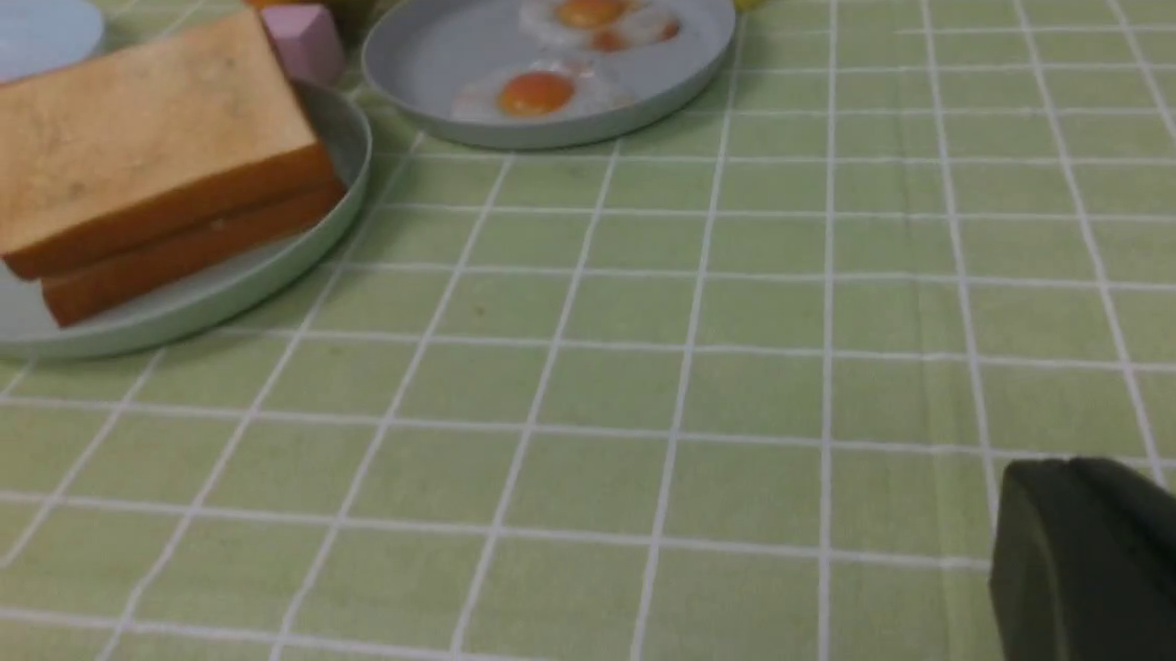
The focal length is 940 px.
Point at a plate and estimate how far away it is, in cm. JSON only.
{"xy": [447, 36], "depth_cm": 51.5}
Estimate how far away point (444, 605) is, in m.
0.26
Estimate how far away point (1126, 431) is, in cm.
28.9
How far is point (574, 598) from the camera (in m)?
0.26
